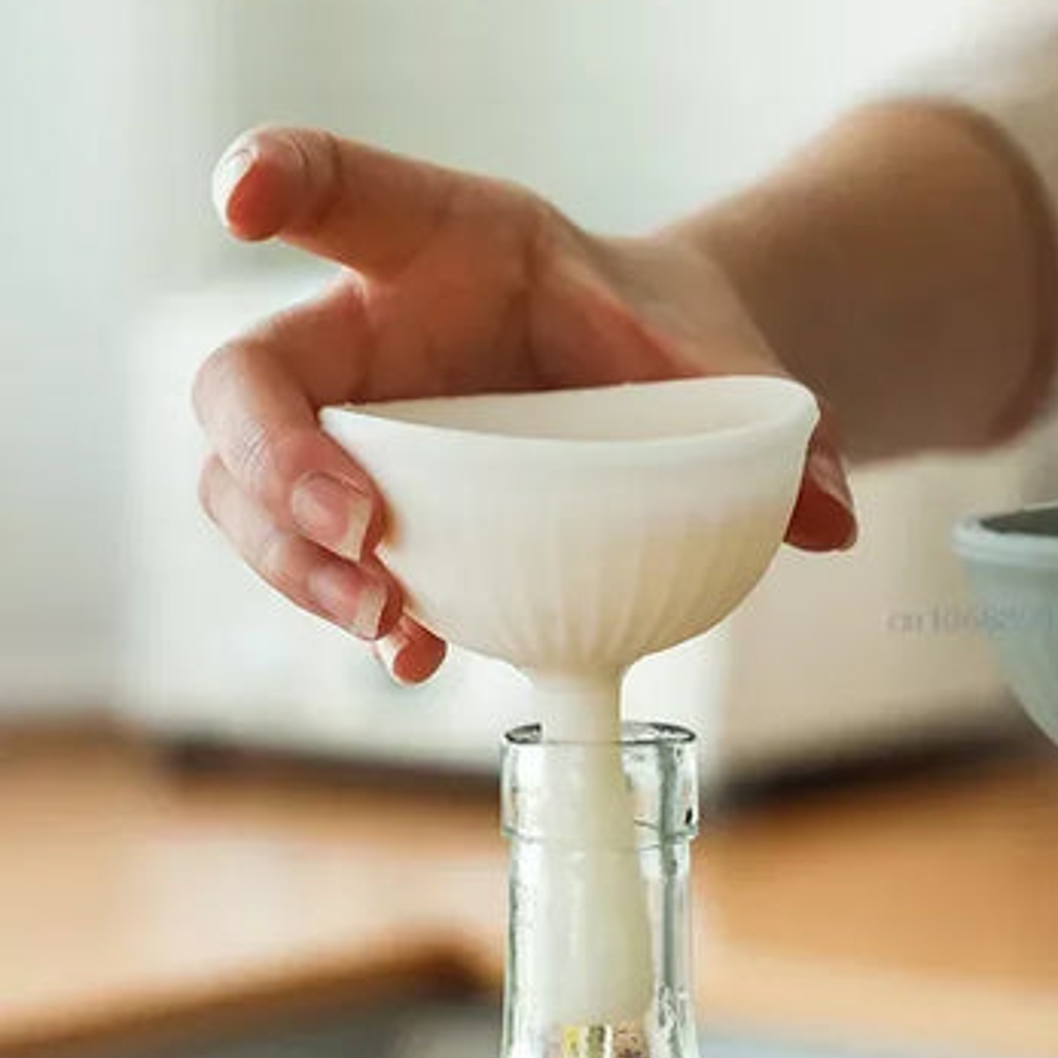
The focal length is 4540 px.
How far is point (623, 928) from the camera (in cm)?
67.6
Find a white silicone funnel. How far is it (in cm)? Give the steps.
Position in the image: (586, 589)
Endpoints: (586, 394), (586, 1022)
Apparent size = 1022 - 394 = 628 px
Actual size: about 9.1 cm
Distance from the camera = focal length * actual size / apparent size = 4540 * 9.1 / 628 = 65.8 cm
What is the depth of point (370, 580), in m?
0.680
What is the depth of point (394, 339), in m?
0.784
